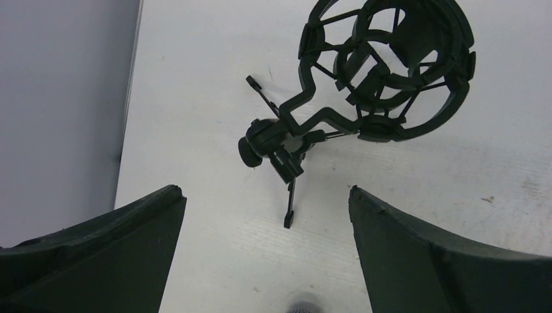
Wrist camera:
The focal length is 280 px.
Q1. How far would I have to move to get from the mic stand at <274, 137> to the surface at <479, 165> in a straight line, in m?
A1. Approximately 0.258 m.

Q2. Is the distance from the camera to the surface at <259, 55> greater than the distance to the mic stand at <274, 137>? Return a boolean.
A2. true

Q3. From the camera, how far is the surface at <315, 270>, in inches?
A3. Roughly 13.3 in.

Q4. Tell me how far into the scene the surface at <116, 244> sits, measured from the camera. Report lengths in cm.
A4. Approximately 8.8 cm.

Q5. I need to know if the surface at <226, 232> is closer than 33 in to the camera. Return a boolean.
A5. true

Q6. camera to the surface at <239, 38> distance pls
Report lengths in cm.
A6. 34.4 cm, roughly.

